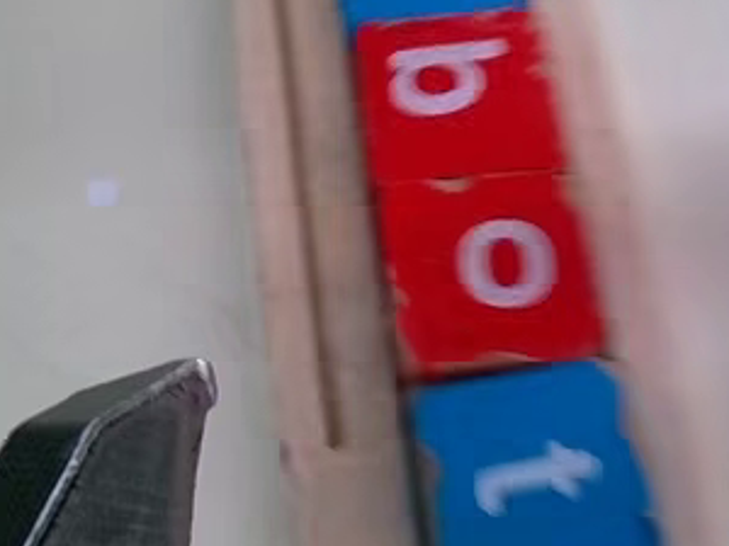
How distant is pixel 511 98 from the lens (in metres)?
0.159

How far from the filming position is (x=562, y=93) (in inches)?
6.45

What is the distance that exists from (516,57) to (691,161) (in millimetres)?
35

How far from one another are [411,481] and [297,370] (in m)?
0.026

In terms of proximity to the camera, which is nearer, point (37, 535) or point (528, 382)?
point (37, 535)

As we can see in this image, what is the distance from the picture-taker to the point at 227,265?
0.164 meters

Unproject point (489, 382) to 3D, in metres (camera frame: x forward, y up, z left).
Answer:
(0.140, -0.016, -0.019)

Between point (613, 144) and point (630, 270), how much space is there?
0.078 ft

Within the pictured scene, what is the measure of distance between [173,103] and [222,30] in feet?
0.056

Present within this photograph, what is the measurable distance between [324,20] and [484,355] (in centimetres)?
7.1

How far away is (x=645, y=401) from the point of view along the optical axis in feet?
0.463

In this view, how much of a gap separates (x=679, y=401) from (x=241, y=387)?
0.069 m

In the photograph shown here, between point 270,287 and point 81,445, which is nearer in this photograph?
point 81,445

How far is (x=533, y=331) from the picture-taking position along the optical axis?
142 millimetres

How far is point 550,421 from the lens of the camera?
0.449ft

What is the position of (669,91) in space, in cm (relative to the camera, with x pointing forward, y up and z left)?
(16.5, 3.2, -5.4)

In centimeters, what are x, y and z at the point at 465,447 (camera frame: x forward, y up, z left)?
(13.7, -2.5, -1.5)

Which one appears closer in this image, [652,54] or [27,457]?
[27,457]

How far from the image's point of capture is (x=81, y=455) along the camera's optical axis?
73mm

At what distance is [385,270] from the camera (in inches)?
6.03

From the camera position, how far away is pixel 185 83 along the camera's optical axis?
0.178m
